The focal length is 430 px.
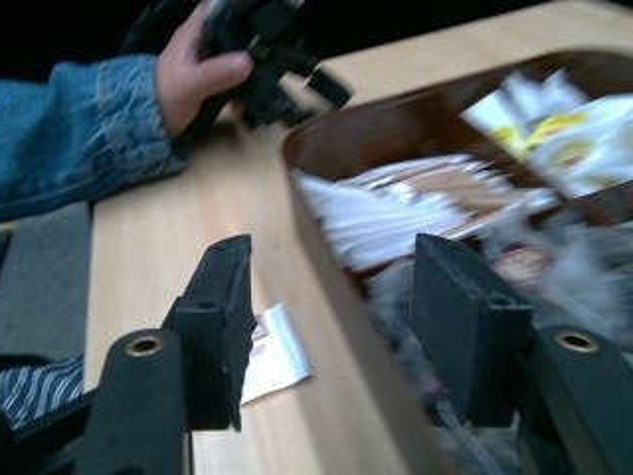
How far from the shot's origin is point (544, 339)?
0.068m

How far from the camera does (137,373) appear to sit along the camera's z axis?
0.196 ft

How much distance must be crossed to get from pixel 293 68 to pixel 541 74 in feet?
0.585

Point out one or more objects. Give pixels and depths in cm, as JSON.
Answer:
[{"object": "packet", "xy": [277, 351], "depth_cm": 22.8}]

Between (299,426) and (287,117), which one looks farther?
(287,117)

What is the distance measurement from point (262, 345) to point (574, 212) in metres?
0.166

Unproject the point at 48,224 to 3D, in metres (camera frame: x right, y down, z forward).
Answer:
(-0.877, -0.042, 1.358)

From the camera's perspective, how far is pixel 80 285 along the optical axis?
1.151 meters

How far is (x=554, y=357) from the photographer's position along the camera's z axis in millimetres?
64

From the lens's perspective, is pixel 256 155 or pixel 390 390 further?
pixel 256 155

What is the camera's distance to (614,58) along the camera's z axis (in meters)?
0.304

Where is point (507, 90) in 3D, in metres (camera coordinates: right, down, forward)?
(0.129, -0.100, 0.296)

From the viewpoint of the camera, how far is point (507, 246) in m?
0.196

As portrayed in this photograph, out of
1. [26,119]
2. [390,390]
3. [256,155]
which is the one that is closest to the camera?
[390,390]

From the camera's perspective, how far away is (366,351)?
7.67 inches

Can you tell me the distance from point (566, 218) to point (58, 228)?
58.08 inches

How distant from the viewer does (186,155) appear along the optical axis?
358 millimetres

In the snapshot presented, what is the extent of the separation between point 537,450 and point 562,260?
132 mm
